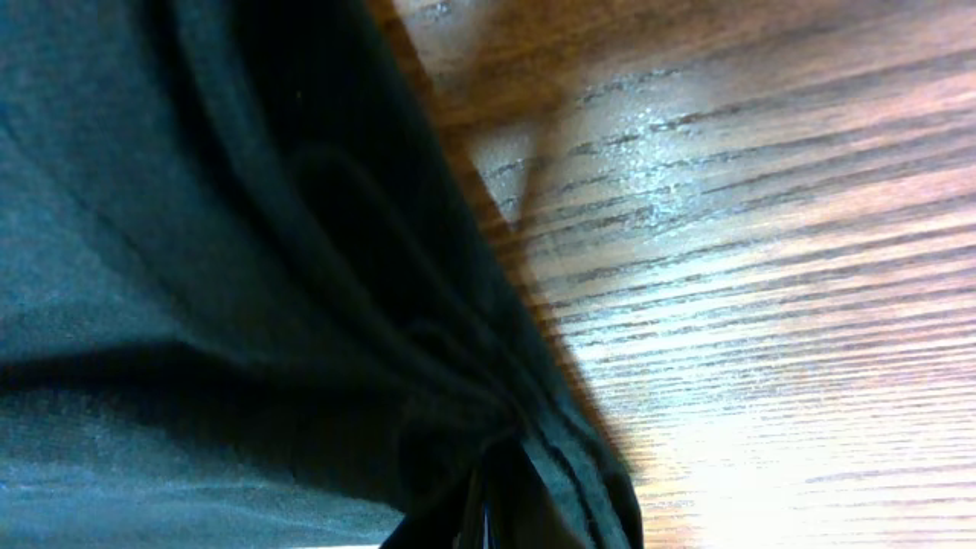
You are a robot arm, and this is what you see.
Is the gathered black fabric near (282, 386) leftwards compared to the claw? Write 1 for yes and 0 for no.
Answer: 1
